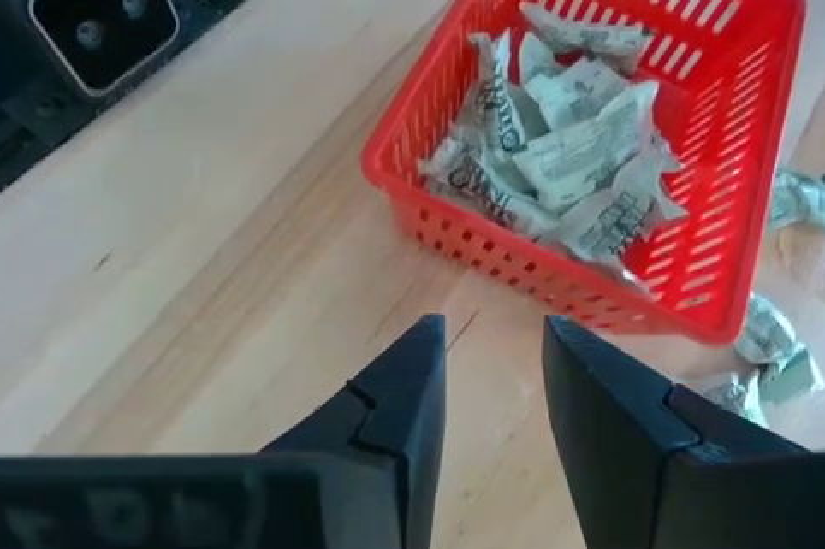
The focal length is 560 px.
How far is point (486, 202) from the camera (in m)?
0.202
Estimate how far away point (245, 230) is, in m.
0.195
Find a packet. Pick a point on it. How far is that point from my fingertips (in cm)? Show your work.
Where the fingertips would meet: pixel (506, 345), depth ≈ 10.9 cm
Packet: pixel (615, 41), depth ≈ 23.2 cm
Ahead = object depth − fingertip depth = 23.2 − 10.9 = 12.3 cm
Right of the fingertips ≈ 5.7 cm
Down from the fingertips ≈ -10.6 cm
Total distance = √(ahead² + right² + down²) = √(12.3² + 5.7² + (-10.6)²) = 17.2 cm
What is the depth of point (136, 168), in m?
0.196
